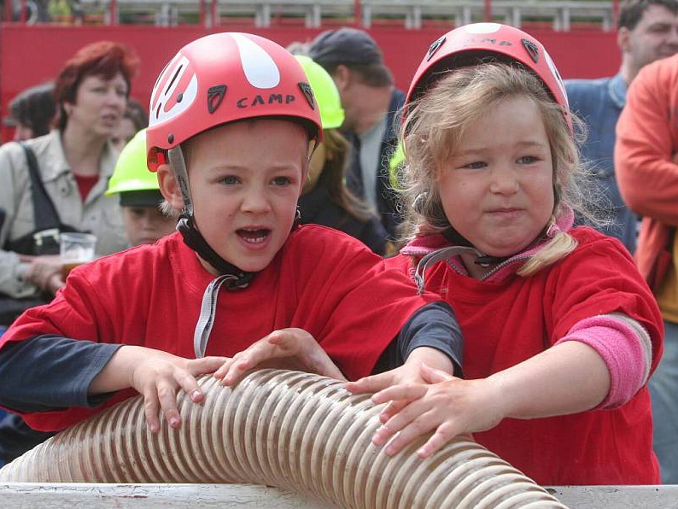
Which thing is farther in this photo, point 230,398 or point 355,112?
point 355,112

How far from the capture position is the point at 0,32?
1024 inches

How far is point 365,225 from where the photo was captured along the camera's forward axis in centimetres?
853

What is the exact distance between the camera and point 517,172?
15.4ft

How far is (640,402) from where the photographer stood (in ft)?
15.7

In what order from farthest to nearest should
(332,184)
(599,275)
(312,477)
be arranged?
(332,184), (599,275), (312,477)

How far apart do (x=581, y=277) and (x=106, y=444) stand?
44.7 inches

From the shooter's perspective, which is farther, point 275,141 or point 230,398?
point 275,141

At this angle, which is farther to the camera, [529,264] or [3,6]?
[3,6]

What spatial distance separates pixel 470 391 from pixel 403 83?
2331cm

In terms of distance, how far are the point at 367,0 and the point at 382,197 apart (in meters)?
23.3

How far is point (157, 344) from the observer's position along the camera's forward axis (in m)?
4.83

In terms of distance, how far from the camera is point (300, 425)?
3829 mm

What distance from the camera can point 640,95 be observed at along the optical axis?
8.36m

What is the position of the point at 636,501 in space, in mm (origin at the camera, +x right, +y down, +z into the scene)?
(548, 455, 3637)

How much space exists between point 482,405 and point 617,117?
6564 millimetres

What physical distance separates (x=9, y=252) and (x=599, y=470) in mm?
5749

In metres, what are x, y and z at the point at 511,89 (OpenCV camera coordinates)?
(0.42, -0.40, 4.78)

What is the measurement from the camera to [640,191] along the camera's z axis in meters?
8.09

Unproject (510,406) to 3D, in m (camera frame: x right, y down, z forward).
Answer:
(0.33, 0.29, 3.78)

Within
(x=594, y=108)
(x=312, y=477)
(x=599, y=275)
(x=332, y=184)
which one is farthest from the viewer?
(x=594, y=108)

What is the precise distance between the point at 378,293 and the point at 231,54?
685 mm

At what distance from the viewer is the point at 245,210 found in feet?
15.3
